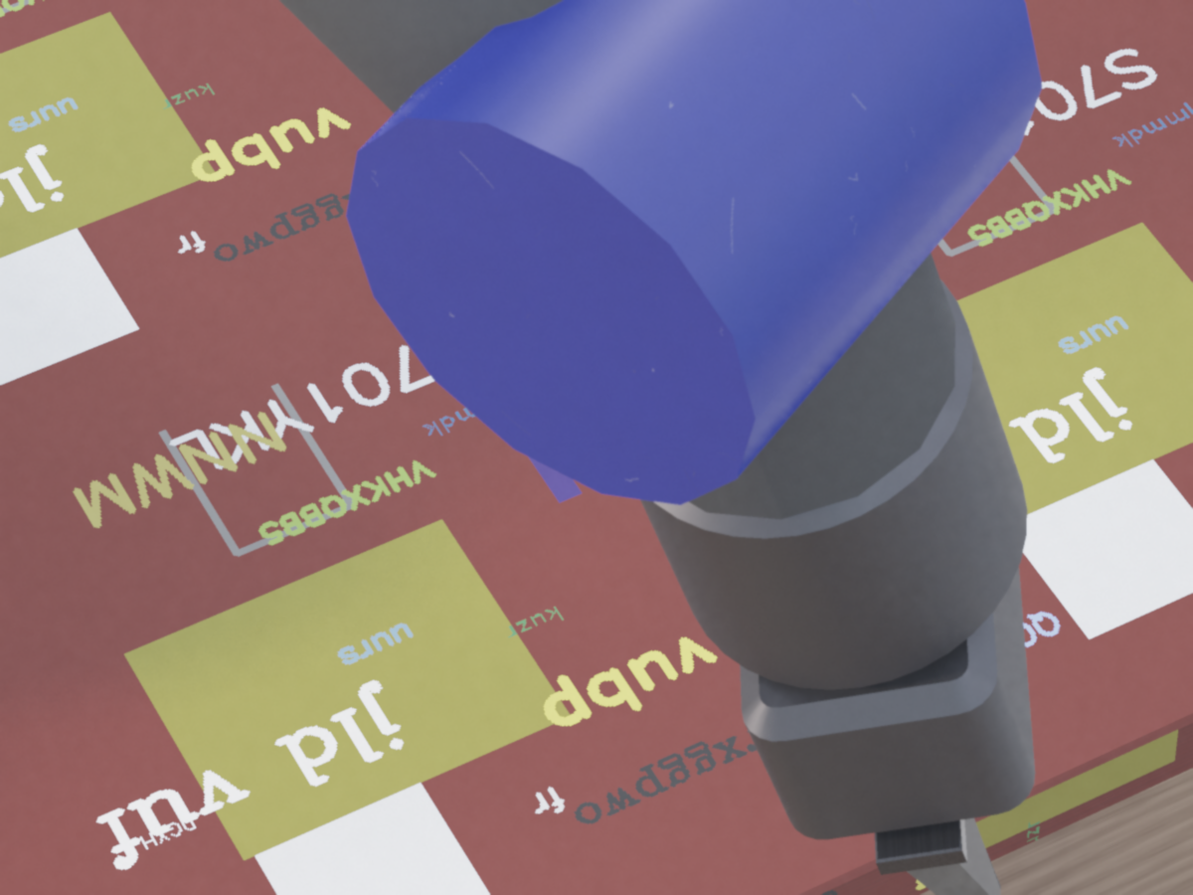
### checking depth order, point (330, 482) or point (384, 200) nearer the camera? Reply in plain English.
It's point (384, 200).

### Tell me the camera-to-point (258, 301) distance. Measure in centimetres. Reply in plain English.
Roughly 157 cm from the viewpoint.

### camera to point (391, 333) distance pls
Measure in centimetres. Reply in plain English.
156 cm from the camera.

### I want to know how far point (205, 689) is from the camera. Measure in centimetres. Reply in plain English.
Around 147 cm.

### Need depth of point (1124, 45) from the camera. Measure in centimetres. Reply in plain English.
Approximately 164 cm.

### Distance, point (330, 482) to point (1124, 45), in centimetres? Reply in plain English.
Somewhere around 34 cm.

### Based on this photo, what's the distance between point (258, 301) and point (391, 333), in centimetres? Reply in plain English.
About 5 cm.

